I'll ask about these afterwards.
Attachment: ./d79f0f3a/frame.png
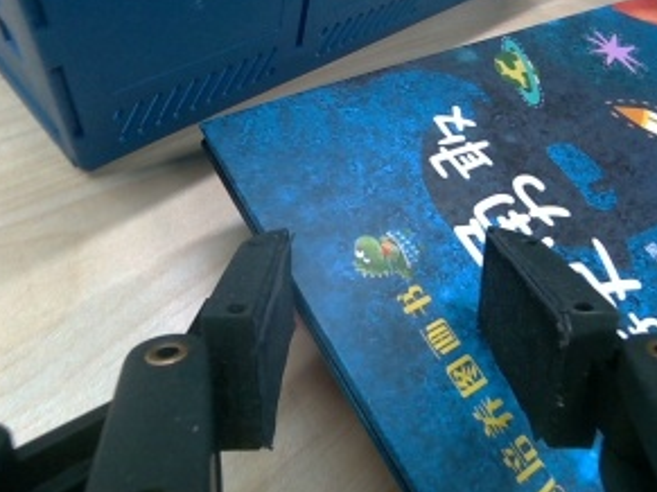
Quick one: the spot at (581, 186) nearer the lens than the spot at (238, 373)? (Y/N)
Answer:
N
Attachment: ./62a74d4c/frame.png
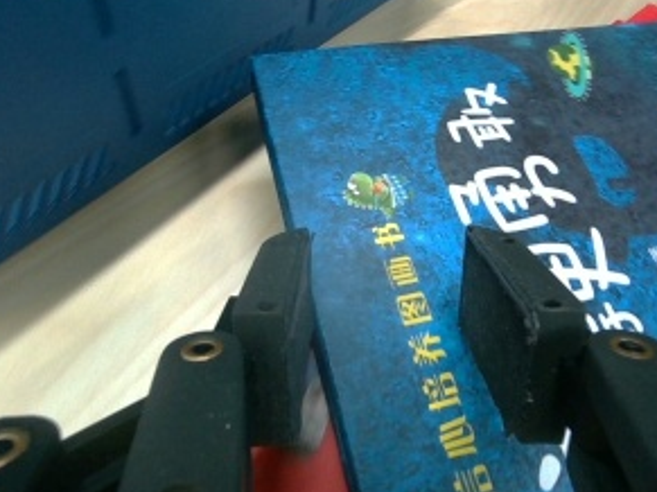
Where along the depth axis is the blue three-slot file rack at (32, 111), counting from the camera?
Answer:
approximately 0.123m
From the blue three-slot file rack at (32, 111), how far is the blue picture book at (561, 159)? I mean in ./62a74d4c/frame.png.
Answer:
approximately 0.141m
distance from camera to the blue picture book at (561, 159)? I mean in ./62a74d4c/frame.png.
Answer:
approximately 0.137m
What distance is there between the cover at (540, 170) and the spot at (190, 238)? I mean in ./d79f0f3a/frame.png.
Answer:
approximately 0.106m
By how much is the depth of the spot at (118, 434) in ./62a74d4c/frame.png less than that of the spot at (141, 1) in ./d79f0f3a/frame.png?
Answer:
0.058m
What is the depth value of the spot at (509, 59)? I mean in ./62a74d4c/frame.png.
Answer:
approximately 0.160m
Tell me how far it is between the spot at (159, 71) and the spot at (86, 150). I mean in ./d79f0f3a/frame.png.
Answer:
approximately 0.033m
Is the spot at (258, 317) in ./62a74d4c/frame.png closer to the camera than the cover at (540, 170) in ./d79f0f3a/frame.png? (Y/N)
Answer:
Y
